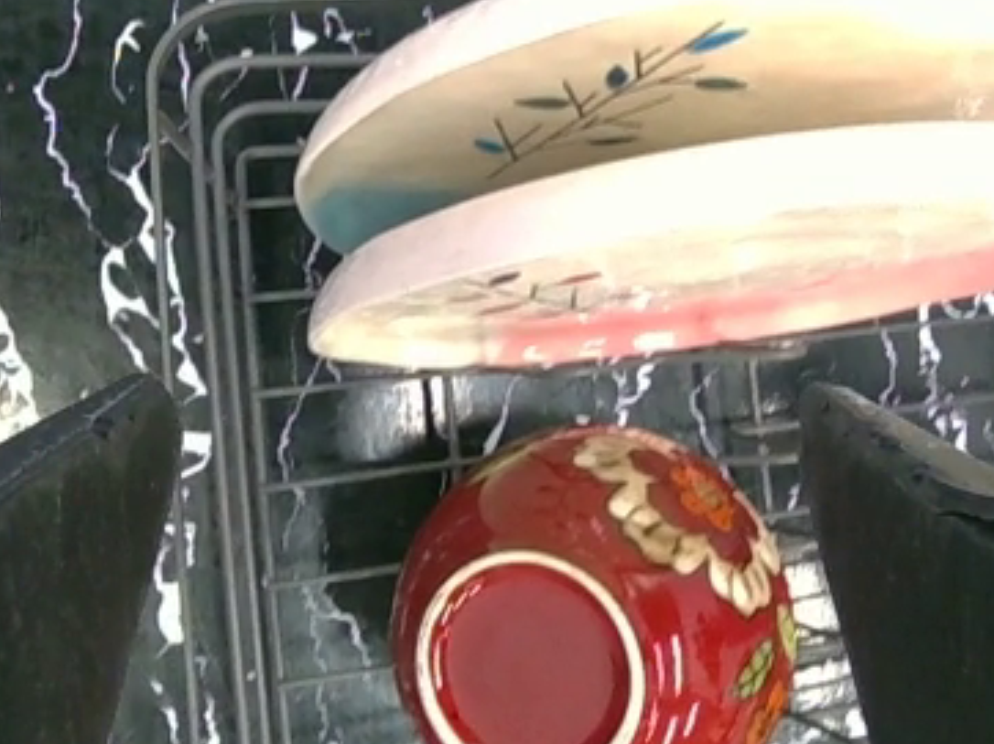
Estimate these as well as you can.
[request] Are my finger tips less than 0.05 metres off from the glossy red bowl-cup?
[reply] no
